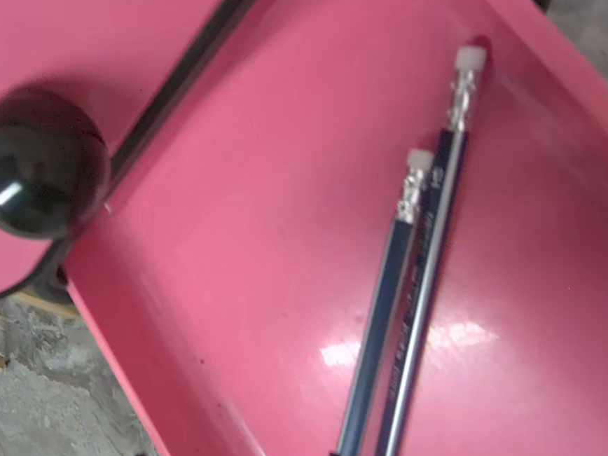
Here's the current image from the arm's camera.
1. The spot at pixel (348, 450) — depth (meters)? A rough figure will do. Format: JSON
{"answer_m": 0.16}
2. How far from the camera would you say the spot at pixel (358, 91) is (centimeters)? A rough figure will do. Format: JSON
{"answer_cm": 15}
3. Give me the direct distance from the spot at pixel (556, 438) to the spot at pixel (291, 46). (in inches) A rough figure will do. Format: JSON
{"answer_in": 5}
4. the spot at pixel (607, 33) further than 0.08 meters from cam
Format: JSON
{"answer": true}
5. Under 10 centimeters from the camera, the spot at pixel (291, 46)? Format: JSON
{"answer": false}
